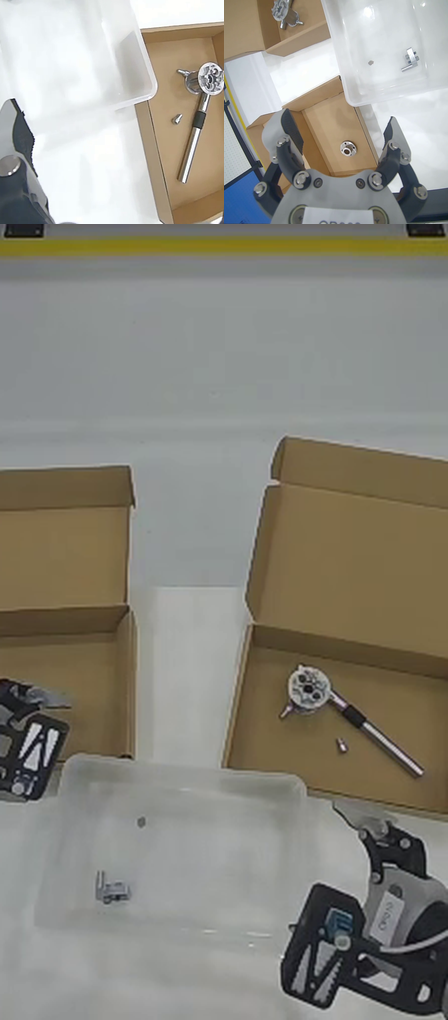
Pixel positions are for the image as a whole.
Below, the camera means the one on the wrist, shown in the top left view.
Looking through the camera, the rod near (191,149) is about 17 inches away.
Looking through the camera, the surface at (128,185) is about 17 inches away.
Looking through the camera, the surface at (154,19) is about 17 inches away.
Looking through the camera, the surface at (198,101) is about 18 inches away.
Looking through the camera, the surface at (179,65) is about 17 inches away.
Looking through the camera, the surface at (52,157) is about 15 inches away.
